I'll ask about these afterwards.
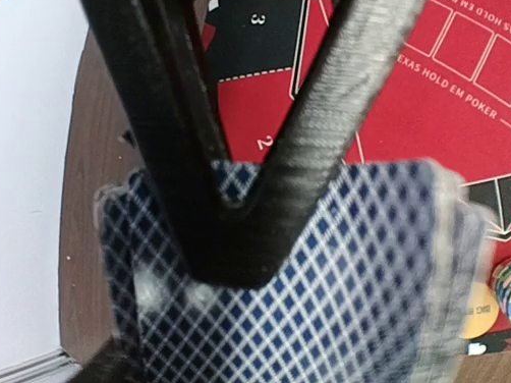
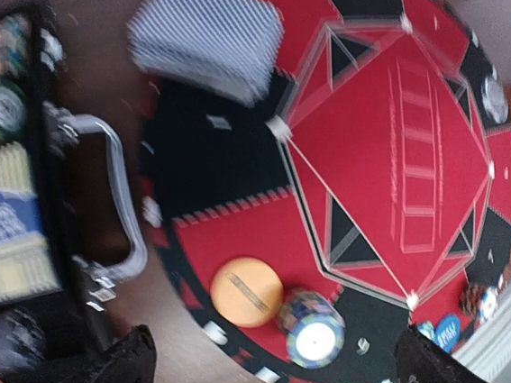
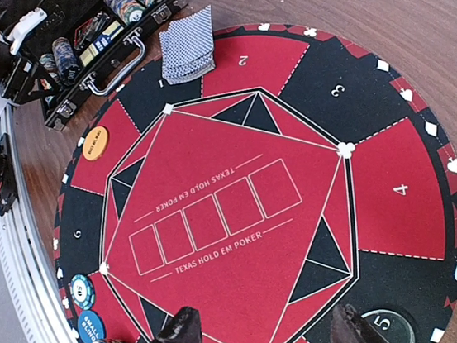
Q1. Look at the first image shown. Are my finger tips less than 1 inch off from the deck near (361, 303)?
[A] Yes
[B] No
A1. B

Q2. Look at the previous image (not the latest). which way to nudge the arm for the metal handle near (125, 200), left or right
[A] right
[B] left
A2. B

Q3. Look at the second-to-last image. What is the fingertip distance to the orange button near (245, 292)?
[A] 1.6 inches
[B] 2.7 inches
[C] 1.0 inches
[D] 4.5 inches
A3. D

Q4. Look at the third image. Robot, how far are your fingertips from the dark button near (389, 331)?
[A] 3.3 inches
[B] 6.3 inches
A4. B

